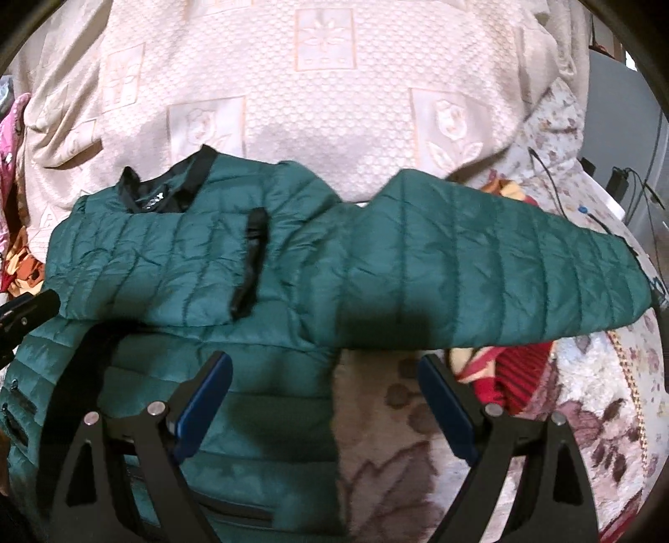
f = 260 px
### Is the surface at x=367, y=123 nearer than 170 millimetres to the camera or not? (Y/N)
N

### 700 millimetres — is the surface at x=149, y=171 closer than that to the camera? (Y/N)
Y

### The surface at x=258, y=449 and the surface at x=297, y=197: which is further from the camera? Answer in a sentence.
When the surface at x=258, y=449 and the surface at x=297, y=197 are compared by camera distance, the farther is the surface at x=297, y=197.

### Is the surface at x=425, y=348 less than 300 millimetres away from where the picture was taken? (Y/N)
Y

### How far from the camera would you say the surface at x=265, y=194 is? Answer in a sentence.
The estimated depth of the surface at x=265, y=194 from the camera is 276 millimetres.

### Need depth of the surface at x=439, y=359 from the camera. Answer in a sentence.
The z-distance from the camera to the surface at x=439, y=359 is 97 millimetres.

### Find the real distance, not the image one, between the surface at x=439, y=359 and the surface at x=425, y=348. Answer in a sentence.
Measured point to point, the surface at x=439, y=359 and the surface at x=425, y=348 are 93 millimetres apart.

